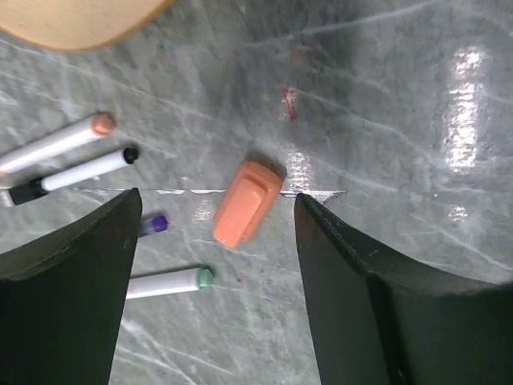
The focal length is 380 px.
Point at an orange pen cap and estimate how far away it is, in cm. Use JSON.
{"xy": [247, 203], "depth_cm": 18.7}
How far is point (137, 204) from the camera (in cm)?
14.4
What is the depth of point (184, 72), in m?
0.192
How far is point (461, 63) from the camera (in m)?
0.153
